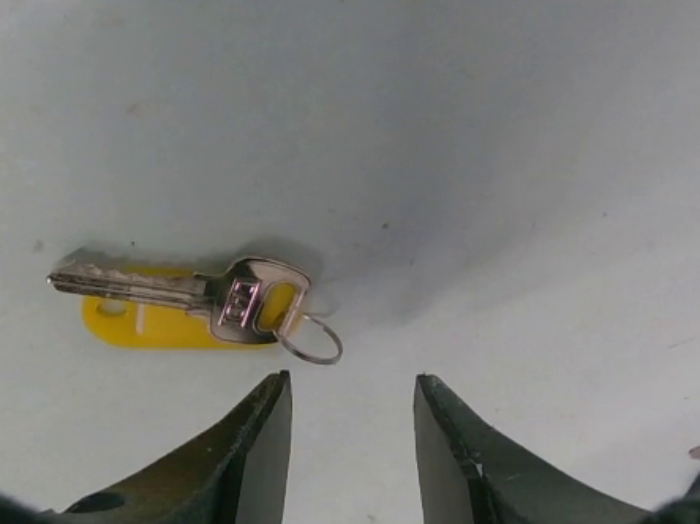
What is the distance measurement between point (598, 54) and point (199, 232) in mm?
93

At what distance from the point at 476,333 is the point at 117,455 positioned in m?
0.11

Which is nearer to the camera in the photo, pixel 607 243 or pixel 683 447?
pixel 607 243

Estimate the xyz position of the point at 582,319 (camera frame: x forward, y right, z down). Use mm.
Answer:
(192, 73, 18)

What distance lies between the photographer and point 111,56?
11.0 cm

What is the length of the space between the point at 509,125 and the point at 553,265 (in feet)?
0.17

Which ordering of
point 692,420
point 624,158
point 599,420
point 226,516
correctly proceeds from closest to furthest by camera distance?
1. point 226,516
2. point 624,158
3. point 599,420
4. point 692,420

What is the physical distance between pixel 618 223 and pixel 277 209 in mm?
94

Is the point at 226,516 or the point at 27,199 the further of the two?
the point at 27,199

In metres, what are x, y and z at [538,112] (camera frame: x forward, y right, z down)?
(0.139, 0.042, -0.033)

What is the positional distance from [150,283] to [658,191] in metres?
0.13

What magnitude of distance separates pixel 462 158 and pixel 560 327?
7.7 centimetres

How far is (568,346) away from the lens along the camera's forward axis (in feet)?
0.65

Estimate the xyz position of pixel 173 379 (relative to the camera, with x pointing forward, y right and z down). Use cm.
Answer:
(16.4, -4.7, 3.2)

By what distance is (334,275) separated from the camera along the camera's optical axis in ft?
0.51

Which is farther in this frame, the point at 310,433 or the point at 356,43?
the point at 310,433

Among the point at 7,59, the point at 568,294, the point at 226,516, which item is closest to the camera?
the point at 226,516

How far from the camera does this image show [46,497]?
0.18 m

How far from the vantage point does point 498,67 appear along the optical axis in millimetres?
129

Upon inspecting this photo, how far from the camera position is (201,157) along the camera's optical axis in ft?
0.41

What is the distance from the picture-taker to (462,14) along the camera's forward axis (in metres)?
0.12

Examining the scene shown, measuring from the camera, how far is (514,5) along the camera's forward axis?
0.12 m

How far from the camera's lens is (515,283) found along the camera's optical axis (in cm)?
17.3
